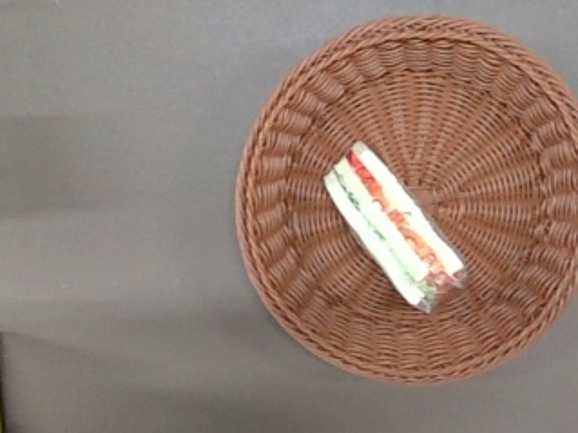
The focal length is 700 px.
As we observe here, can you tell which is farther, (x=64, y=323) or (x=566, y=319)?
(x=64, y=323)

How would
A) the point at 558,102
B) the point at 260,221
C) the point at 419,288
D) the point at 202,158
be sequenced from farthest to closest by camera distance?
1. the point at 202,158
2. the point at 260,221
3. the point at 558,102
4. the point at 419,288

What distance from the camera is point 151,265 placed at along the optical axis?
0.644 metres

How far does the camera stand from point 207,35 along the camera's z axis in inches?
24.35

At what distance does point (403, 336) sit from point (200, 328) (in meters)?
0.186

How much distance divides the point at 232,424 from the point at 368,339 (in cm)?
16.0

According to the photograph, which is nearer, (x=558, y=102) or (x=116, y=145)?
(x=558, y=102)

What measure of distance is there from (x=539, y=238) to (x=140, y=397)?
0.391 metres

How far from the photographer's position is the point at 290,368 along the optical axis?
641 millimetres

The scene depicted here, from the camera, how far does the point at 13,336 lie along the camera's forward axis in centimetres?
66.4

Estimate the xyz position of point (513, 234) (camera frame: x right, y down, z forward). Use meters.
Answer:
(0.194, 0.016, 0.595)

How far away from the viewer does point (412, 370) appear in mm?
578

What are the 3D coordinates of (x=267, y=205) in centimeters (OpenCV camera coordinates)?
(-1.7, -0.8, 59.2)

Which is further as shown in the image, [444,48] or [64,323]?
[64,323]

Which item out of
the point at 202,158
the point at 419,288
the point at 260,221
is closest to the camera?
the point at 419,288

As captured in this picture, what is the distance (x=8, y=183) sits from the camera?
2.129 feet

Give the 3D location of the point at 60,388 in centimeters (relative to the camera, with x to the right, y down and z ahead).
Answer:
(-21.4, 16.3, 66.5)

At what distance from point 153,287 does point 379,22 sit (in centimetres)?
30.2

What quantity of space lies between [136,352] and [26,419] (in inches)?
5.11

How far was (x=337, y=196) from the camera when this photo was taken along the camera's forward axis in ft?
1.879

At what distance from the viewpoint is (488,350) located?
57.4 centimetres

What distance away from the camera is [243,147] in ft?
2.068

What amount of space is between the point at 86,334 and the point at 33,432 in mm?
114
